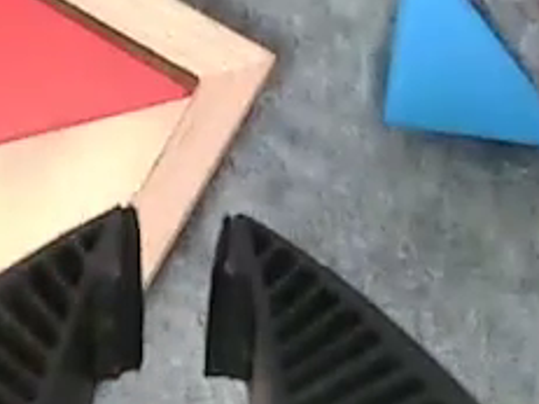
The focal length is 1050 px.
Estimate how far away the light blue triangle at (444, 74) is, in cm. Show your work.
Real size ~ 2.5 cm
Edges: (385, 120), (498, 33)
Apparent size = sqrt((498 - 385)**2 + (120 - 33)**2) = 143 px
Distance from the camera = focal length * real size / apparent size = 1050 * 2.5 / 143 = 18.4 cm
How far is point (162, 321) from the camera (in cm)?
19.4
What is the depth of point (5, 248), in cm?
19.4
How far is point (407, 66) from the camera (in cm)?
18.5
